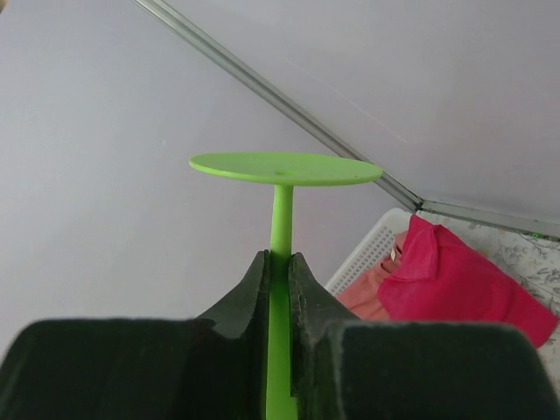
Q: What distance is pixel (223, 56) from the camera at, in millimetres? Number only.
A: 701
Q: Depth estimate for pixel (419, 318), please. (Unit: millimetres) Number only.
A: 524
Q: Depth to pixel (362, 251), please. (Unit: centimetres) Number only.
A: 77.4
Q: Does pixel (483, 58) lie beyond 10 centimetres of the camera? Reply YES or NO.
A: YES
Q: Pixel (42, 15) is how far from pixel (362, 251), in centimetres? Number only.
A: 78.3
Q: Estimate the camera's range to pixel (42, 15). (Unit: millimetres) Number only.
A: 624
